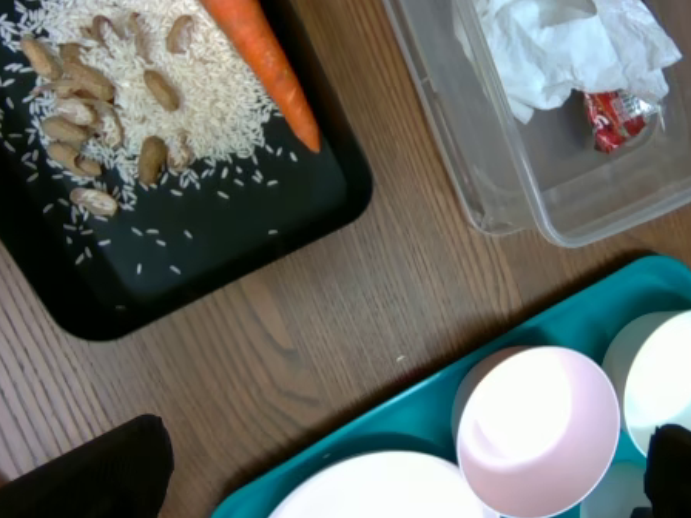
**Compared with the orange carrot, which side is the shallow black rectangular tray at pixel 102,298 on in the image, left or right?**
left

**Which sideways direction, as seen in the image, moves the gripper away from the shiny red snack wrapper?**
left

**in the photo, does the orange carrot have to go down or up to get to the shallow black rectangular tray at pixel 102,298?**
down

